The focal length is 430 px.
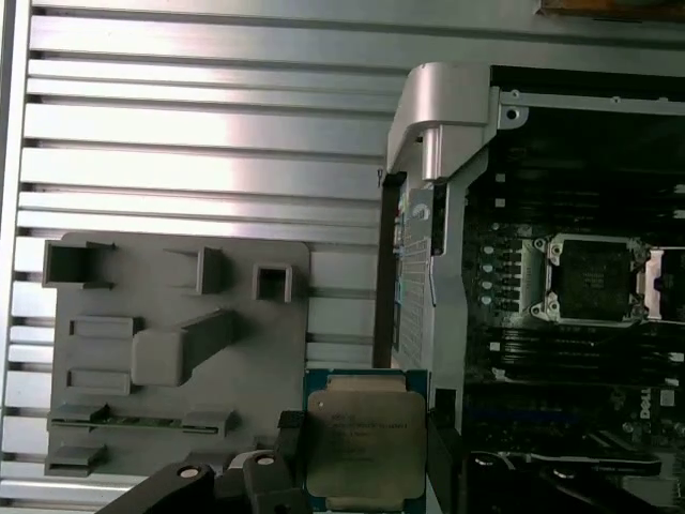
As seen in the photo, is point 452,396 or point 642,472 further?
point 642,472

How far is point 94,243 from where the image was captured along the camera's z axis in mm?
342

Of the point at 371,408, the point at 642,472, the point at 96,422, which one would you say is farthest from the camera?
the point at 96,422

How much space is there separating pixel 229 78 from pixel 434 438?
35.1cm

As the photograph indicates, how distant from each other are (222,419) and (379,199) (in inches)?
8.97

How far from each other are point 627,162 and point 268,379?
0.335 metres

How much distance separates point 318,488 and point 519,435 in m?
0.236

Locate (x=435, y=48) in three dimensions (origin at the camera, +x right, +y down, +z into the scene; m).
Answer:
(0.085, -0.191, 0.378)

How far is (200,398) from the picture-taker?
1.195ft

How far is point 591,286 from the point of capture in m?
0.350

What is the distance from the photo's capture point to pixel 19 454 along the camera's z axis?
37.1 centimetres

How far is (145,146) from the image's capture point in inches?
14.85

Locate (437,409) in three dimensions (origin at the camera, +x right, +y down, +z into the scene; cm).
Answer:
(3.5, 5.3, 15.2)

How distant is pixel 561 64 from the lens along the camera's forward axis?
379 mm

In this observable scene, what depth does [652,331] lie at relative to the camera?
0.350m

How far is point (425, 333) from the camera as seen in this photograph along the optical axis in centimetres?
21.5

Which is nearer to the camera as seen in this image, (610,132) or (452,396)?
(452,396)

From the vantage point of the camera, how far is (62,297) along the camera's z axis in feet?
1.200

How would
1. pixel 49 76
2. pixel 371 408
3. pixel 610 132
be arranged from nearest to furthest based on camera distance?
1. pixel 371 408
2. pixel 610 132
3. pixel 49 76

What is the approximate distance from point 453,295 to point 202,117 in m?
0.286

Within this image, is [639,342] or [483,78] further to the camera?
[639,342]

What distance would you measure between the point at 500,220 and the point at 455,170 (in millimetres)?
160

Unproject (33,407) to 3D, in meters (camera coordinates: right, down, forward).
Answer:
(-0.271, 0.129, 0.371)
